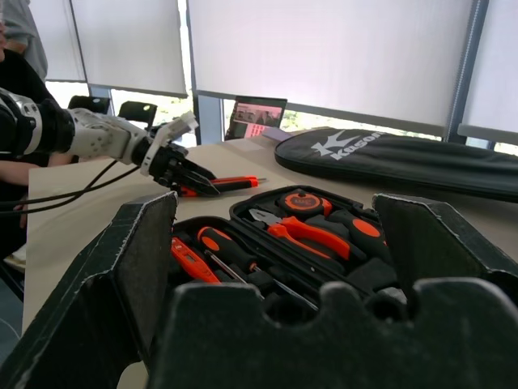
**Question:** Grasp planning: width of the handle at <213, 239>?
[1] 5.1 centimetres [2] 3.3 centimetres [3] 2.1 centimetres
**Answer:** [3]

